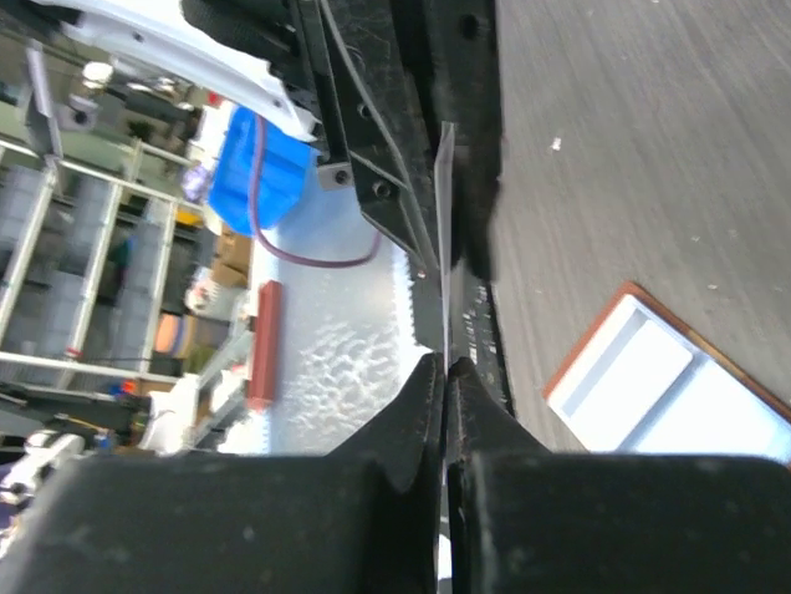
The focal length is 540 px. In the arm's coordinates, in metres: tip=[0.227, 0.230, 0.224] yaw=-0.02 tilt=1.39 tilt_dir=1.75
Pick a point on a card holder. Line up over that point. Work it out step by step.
Card holder: pixel (649, 394)
Going straight down, the gripper lands at: (748, 450)
Gap right in the picture ≈ -0.045 m
Gap up in the picture ≈ 0.037 m
Picture right, in the arm's axes = (cos(yaw), sin(yaw)) = (cos(-0.02), sin(-0.02)) = (1.000, -0.020)
Picture up, in the arm's axes = (-sin(yaw), cos(yaw)) = (0.020, 1.000)
Move = gap right · picture right + gap up · picture up = -0.045 · (1.000, -0.020) + 0.037 · (0.020, 1.000) = (-0.044, 0.038) m
Goal = tip + move = (0.227, 0.230) + (-0.044, 0.038) = (0.183, 0.268) m
Distance to move = √((-0.044)² + 0.038²) = 0.058 m
Already lined up (within 0.02 m)? 0.058 ≥ 0.02, so no
